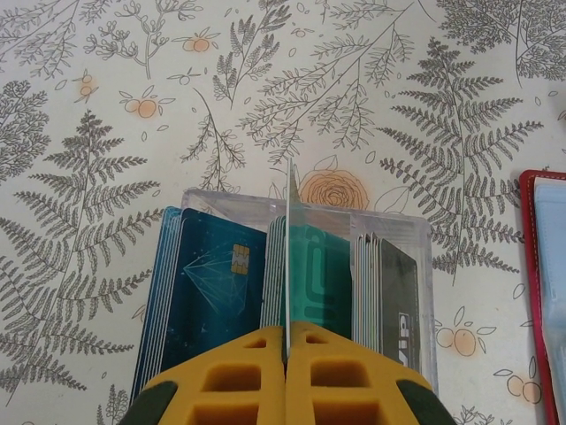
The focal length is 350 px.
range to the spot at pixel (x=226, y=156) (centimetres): 20.7
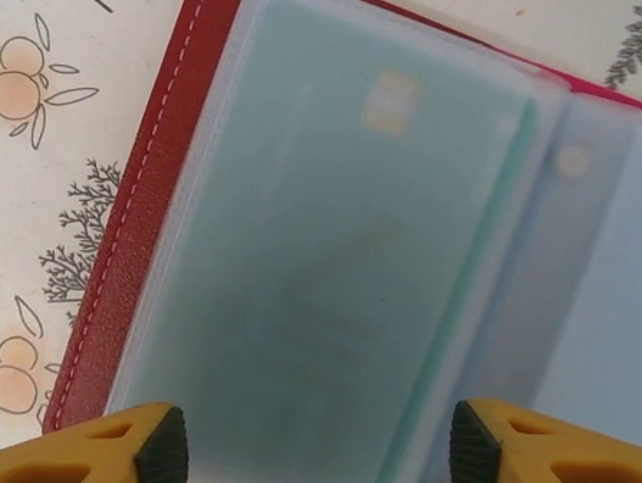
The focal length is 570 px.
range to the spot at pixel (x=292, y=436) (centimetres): 11.1
